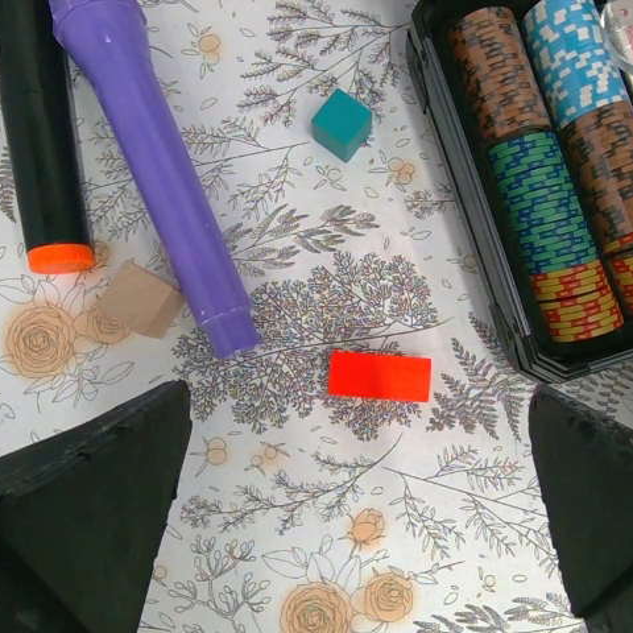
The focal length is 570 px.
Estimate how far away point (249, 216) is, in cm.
33.2
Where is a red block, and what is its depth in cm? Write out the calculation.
Pixel: (381, 376)
Edge pixels: (328, 372), (430, 380)
Apparent size = sqrt((430 - 328)**2 + (380 - 372)**2) = 102 px
Actual size ~ 5.5 cm
Distance from the camera = focal length * actual size / apparent size = 570 * 5.5 / 102 = 30.7 cm
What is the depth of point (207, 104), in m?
0.340
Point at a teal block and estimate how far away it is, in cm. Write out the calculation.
Pixel: (342, 119)
Edge pixels: (326, 146), (359, 102)
Apparent size = sqrt((359 - 326)**2 + (146 - 102)**2) = 55 px
Actual size ~ 3.0 cm
Distance from the camera = focal length * actual size / apparent size = 570 * 3.0 / 55 = 31.1 cm
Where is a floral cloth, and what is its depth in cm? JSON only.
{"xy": [358, 524], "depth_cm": 31.5}
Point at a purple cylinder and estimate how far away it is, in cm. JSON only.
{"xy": [98, 25], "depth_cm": 29.8}
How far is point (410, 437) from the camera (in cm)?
32.0
